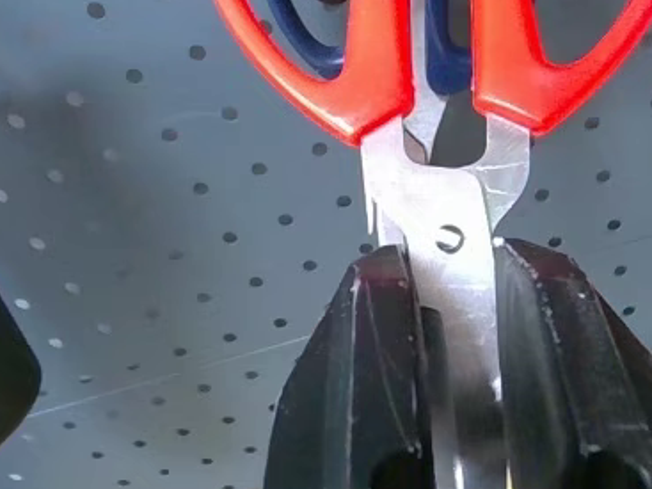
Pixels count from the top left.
What's the range from the camera to the surface at (205, 45)? In cm, please.

22.9

What's the range from the camera to the surface at (119, 351)? In cm, please.

32.9

What's the range from the camera to the surface at (194, 352)? In cm, please.

33.0

What's the range from the camera to the surface at (475, 463)? In cm, please.

9.2

